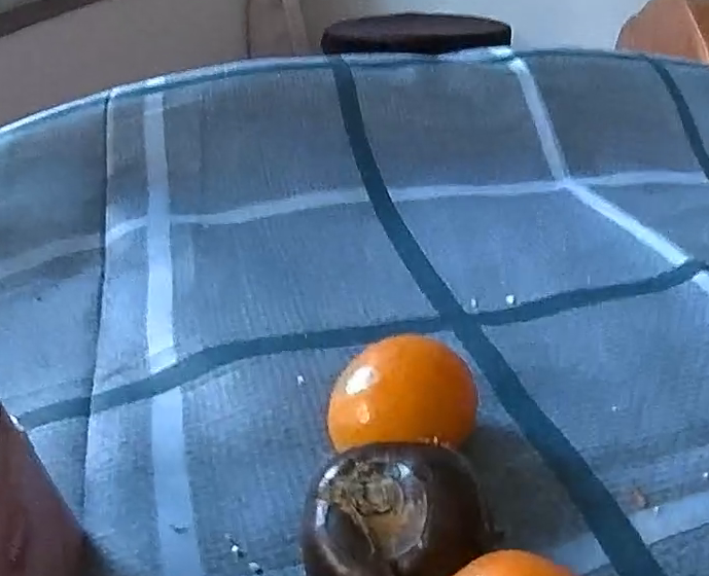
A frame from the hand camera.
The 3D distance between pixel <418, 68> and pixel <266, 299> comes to 0.19 m.
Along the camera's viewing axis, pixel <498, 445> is 0.17 m out.
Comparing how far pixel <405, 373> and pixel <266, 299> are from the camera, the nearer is pixel <405, 373>.
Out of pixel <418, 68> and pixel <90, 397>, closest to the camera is pixel <90, 397>.
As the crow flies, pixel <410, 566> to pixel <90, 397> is 0.14 m.
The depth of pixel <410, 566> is 0.12 m.
